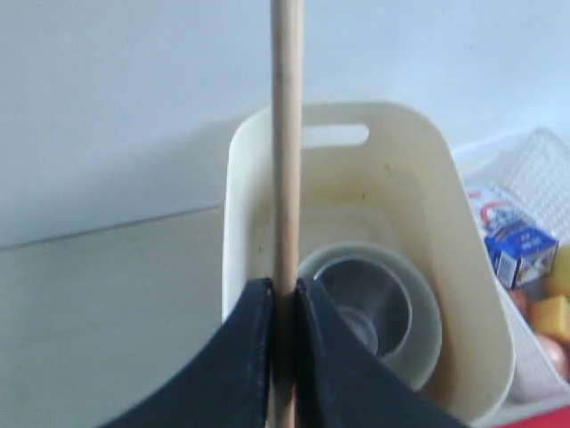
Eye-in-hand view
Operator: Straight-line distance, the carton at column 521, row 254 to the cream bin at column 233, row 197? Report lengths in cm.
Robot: It's about 25 cm.
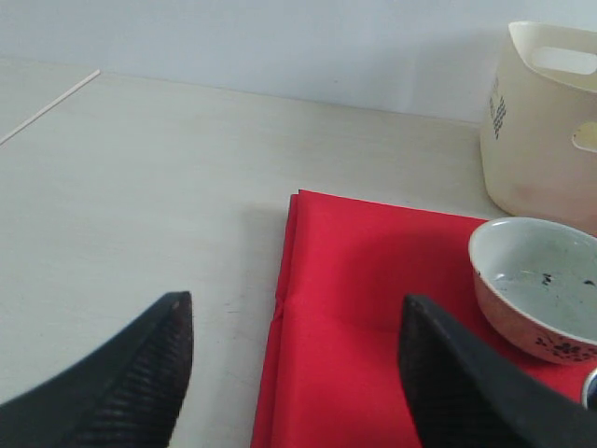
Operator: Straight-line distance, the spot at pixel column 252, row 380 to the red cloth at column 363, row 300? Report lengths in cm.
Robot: It's about 10 cm.
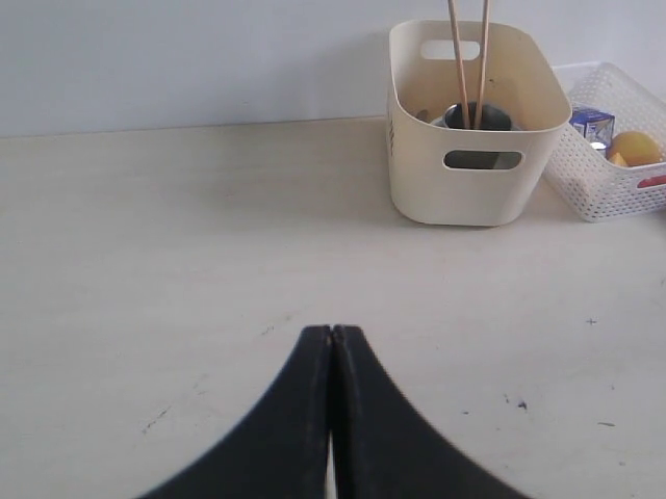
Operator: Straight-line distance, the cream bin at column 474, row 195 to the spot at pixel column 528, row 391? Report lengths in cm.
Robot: It's about 20 cm.
